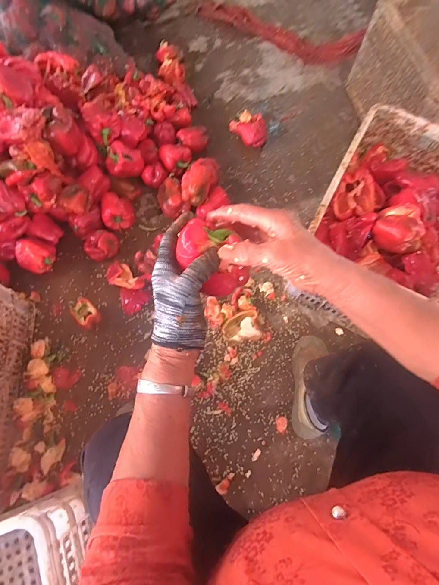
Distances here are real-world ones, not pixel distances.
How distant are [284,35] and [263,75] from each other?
23.0 cm

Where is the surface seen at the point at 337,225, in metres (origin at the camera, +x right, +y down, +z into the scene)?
(0.305, -0.173, 0.804)

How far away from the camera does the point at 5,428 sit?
736 mm

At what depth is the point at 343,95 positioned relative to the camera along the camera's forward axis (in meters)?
1.276

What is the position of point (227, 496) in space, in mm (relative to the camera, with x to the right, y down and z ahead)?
(20, 479, 730)

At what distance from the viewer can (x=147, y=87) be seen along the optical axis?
3.566ft

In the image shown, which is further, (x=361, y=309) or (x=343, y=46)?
(x=343, y=46)

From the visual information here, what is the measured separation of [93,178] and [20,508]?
0.877 meters

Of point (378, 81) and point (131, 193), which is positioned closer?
point (131, 193)

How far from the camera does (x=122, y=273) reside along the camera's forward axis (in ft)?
3.034

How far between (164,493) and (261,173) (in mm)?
1054

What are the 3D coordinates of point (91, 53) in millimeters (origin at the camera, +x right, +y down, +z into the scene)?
(-469, -875, 1136)

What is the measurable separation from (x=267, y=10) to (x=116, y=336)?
66.62 inches

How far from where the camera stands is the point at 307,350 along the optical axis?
0.831 metres

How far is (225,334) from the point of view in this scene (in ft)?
2.873

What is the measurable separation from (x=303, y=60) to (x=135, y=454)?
1.643 m

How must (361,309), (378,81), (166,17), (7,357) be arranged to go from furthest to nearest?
(166,17), (378,81), (7,357), (361,309)

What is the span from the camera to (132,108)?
1.034 m

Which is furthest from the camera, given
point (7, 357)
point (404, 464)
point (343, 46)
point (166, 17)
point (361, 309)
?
point (166, 17)

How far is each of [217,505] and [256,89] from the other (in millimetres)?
1419

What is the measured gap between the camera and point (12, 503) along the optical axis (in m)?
0.691

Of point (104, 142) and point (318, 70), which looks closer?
point (104, 142)

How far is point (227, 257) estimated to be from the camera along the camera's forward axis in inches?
12.62
